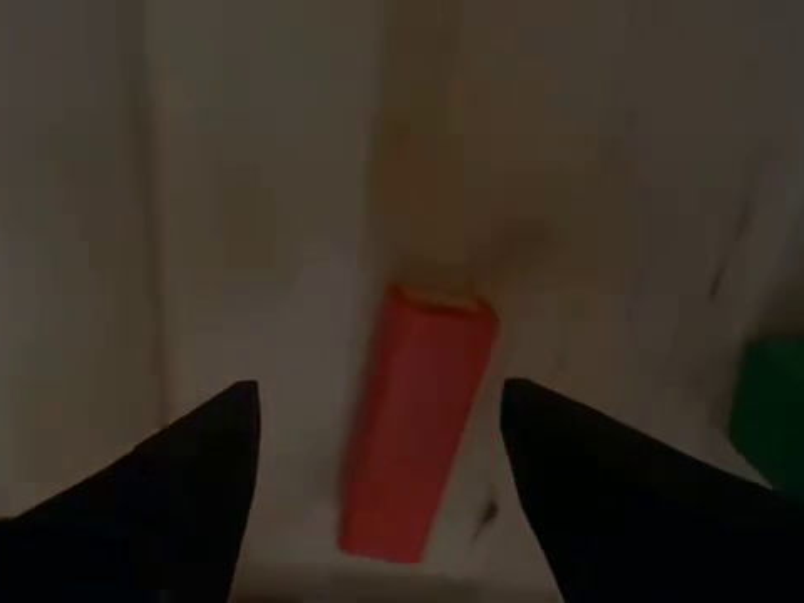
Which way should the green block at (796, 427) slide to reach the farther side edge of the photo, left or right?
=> Left
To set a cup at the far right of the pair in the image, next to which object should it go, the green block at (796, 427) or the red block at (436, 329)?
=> The green block
